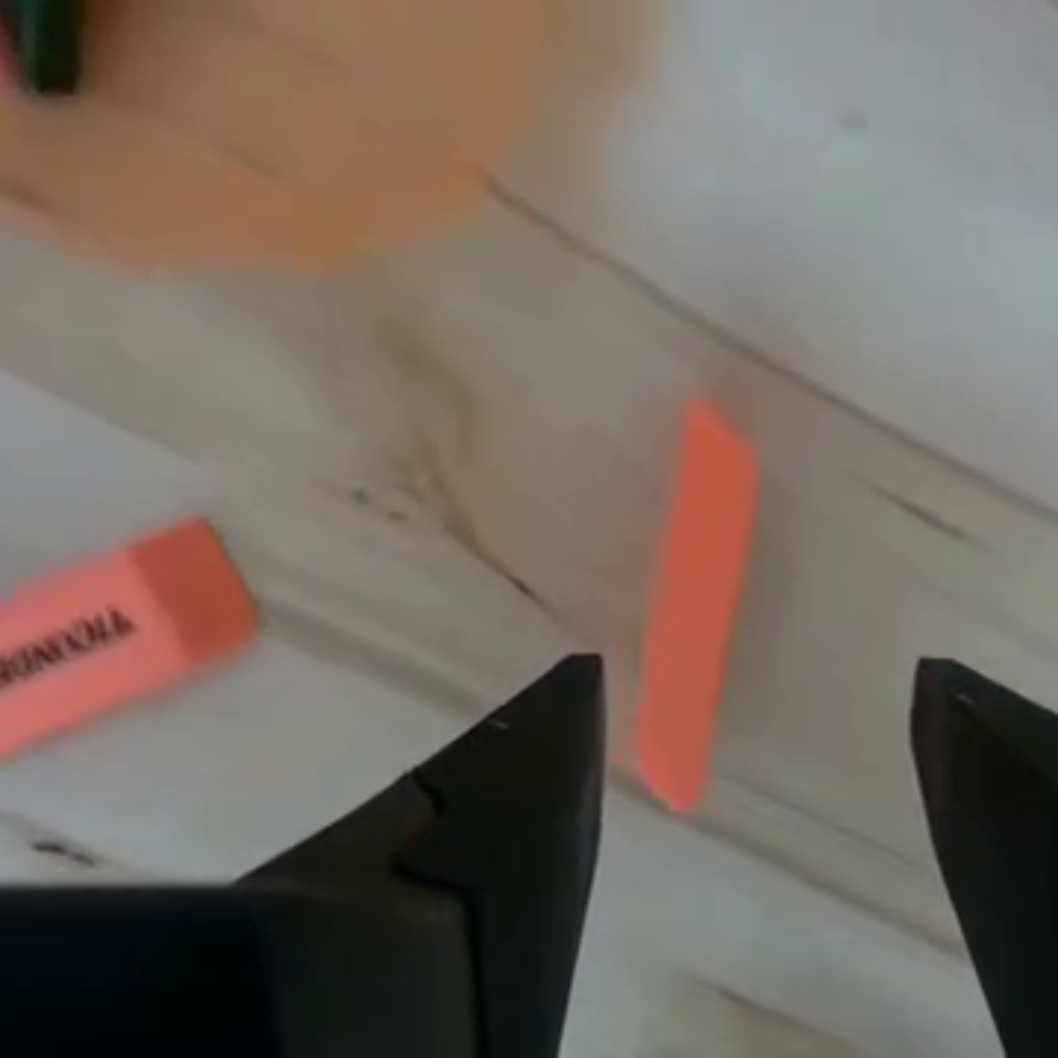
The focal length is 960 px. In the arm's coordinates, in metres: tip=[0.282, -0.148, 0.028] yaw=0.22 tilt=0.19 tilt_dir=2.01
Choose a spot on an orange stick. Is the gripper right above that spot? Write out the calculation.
Orange stick: at (712, 504)
Spot straight below the gripper: (748, 602)
Error right in the image ≈ -0.007 m
Error up in the image ≈ 0.016 m
Image right, in the arm's axes = (cos(yaw), sin(yaw)) = (cos(0.22), sin(0.22)) = (0.976, 0.218)
Image up, in the arm's axes = (-sin(yaw), cos(yaw)) = (-0.218, 0.976)
Move = error right · image right + error up · image up = -0.007 · (0.976, 0.218) + 0.016 · (-0.218, 0.976) = (-0.010, 0.014) m
Goal = tip + move = (0.282, -0.148) + (-0.010, 0.014) = (0.272, -0.134) m
Distance to move = √((-0.010)² + 0.014²) = 0.017 m
Lined up (within 0.02 m)? 0.017 < 0.02, so yes
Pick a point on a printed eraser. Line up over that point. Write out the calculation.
Printed eraser: at (104, 633)
Spot straight below the gripper: (748, 602)
Error right in the image ≈ -0.098 m
Error up in the image ≈ -0.003 m
Image right, in the arm's axes = (cos(yaw), sin(yaw)) = (cos(0.22), sin(0.22)) = (0.976, 0.218)
Image up, in the arm's axes = (-sin(yaw), cos(yaw)) = (-0.218, 0.976)
Move = error right · image right + error up · image up = -0.098 · (0.976, 0.218) + (-0.003) · (-0.218, 0.976) = (-0.095, -0.024) m
Goal = tip + move = (0.282, -0.148) + (-0.095, -0.024) = (0.187, -0.172) m
Distance to move = √((-0.095)² + (-0.024)²) = 0.098 m
Lined up before moving (within 0.02 m)? 0.098 ≥ 0.02, so no
